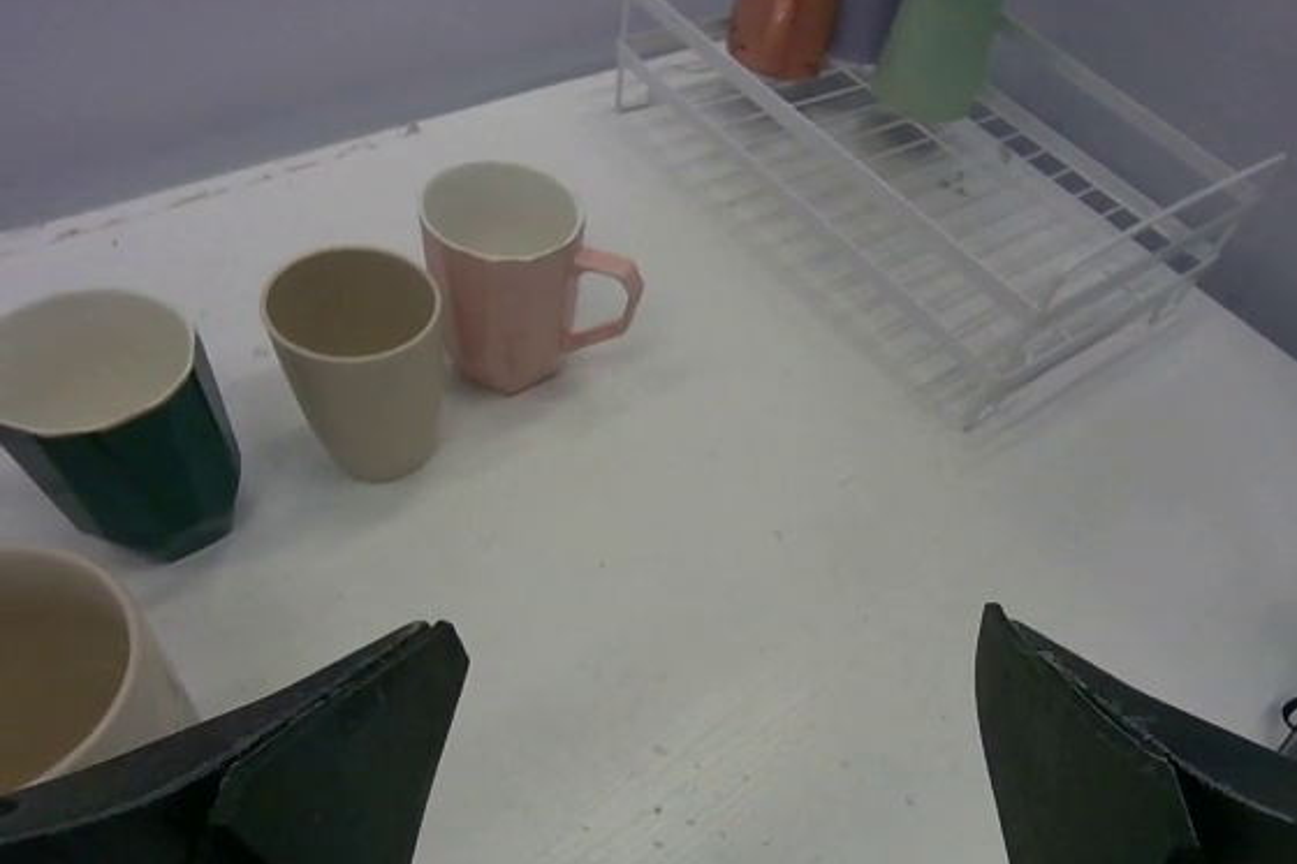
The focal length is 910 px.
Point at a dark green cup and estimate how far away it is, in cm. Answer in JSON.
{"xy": [116, 425], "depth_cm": 34.9}
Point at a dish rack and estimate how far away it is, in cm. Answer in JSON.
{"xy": [1010, 246], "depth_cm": 71.6}
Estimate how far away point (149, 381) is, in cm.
39.0
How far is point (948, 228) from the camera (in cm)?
71.4
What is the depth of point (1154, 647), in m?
0.522
